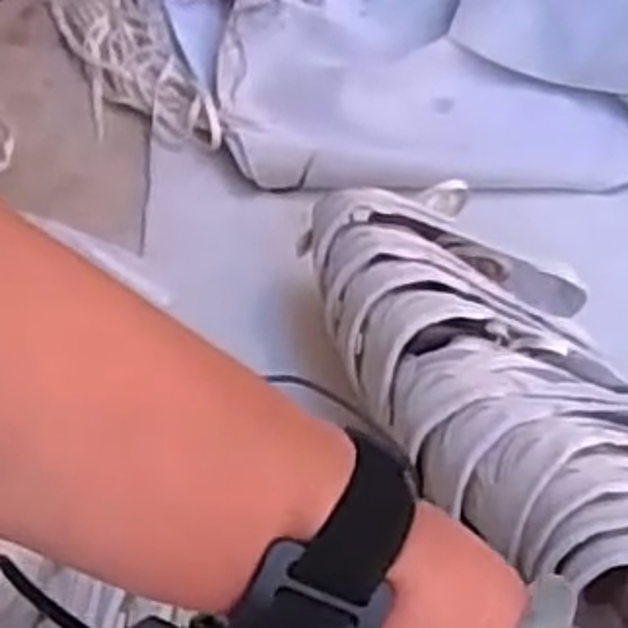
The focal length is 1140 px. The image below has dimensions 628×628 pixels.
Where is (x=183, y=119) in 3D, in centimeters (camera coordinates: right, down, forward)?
(-12.1, -18.4, 118.1)

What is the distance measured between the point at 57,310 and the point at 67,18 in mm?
1073

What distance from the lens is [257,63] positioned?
4.023 feet

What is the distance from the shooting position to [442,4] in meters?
1.257

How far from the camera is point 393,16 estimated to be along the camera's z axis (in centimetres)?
126.3

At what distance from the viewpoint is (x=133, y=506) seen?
0.940 feet

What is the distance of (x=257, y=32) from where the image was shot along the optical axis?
4.075 ft

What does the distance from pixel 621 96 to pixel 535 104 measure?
8.5 cm

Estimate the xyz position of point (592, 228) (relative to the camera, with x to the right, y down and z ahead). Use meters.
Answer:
(0.258, -0.080, 1.053)

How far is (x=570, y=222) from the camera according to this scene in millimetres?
1059

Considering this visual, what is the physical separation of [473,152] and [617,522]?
1.666ft

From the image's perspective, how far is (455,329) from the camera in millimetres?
859

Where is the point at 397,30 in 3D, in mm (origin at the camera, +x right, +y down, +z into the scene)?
(92, -293, 1248)

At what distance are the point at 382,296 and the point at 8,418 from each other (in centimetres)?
60.0

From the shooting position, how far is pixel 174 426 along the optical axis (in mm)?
284

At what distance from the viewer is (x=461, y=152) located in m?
1.127

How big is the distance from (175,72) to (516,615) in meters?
0.981

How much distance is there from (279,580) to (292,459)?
0.102 feet
